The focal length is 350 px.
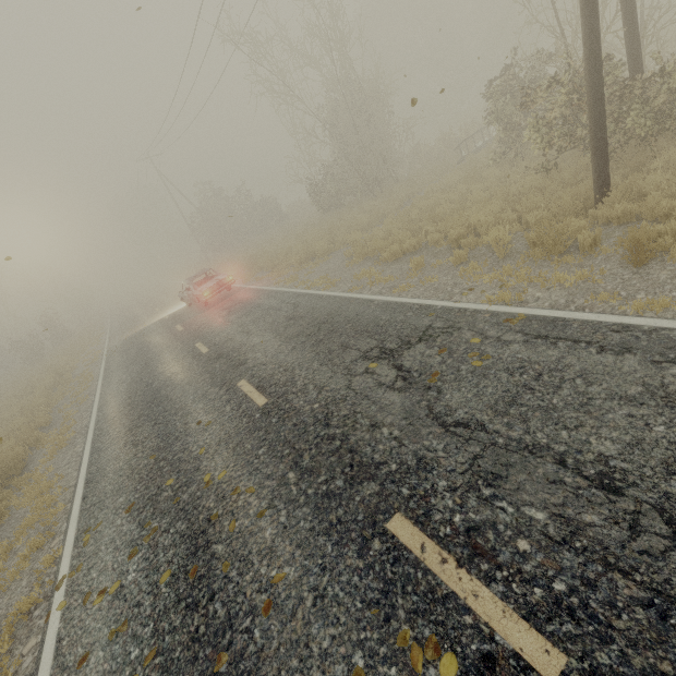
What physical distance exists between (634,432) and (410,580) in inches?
89.3

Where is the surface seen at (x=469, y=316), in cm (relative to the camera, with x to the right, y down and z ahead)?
(217, -36, 579)

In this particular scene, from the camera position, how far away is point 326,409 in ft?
17.2

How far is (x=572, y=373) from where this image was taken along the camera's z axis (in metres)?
3.84

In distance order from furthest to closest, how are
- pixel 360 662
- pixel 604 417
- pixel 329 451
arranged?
1. pixel 329 451
2. pixel 604 417
3. pixel 360 662

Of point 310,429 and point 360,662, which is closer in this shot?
point 360,662

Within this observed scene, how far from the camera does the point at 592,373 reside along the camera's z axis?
3.73 metres

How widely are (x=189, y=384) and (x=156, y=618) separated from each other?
18.9 ft

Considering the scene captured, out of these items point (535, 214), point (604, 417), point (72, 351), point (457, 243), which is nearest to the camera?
point (604, 417)

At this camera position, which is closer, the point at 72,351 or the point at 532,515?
the point at 532,515

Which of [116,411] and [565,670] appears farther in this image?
[116,411]

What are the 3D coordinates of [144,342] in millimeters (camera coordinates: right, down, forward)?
(-8887, 212, 15969)

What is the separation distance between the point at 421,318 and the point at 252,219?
34062mm

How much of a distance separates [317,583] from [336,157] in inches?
991

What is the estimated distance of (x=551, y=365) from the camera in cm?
407

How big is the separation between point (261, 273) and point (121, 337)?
377 inches

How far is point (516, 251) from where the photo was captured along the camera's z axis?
7.44 meters

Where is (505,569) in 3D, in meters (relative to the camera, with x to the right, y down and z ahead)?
(1.22, 1.69, 2.57)

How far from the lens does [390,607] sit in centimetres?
270

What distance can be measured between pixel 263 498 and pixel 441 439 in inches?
89.0

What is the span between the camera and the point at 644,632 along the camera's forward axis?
203 centimetres

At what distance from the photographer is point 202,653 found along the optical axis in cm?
310
